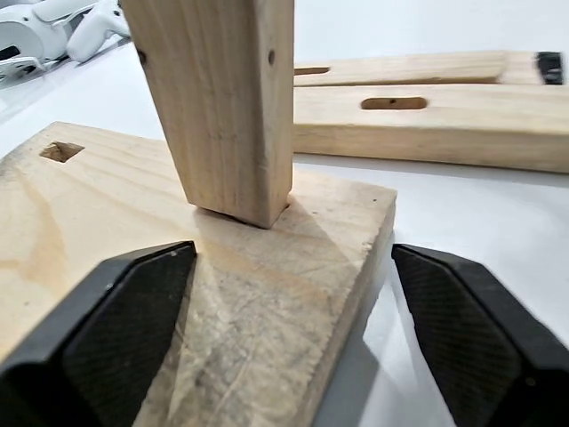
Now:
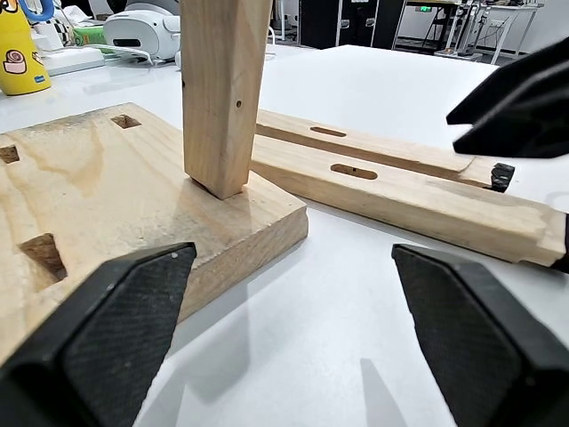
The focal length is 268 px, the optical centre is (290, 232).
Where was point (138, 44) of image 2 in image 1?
[16, 51]
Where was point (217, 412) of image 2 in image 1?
out of view
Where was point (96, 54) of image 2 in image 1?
out of view
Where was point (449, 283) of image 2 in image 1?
on the gripper
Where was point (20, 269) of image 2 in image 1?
out of view
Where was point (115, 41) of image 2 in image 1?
out of view
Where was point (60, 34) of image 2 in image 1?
out of view
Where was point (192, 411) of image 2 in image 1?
out of view
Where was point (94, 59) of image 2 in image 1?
out of view
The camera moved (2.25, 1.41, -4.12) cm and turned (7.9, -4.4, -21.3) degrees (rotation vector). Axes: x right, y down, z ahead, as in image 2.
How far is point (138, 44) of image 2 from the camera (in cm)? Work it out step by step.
In image 1: (16, 51)
Lens distortion: too large to triangulate
Depth by eye ≈ 50.3 cm
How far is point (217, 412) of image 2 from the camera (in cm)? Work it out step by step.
In image 1: out of view, so can't triangulate
Depth by eye ≈ 9.0 cm
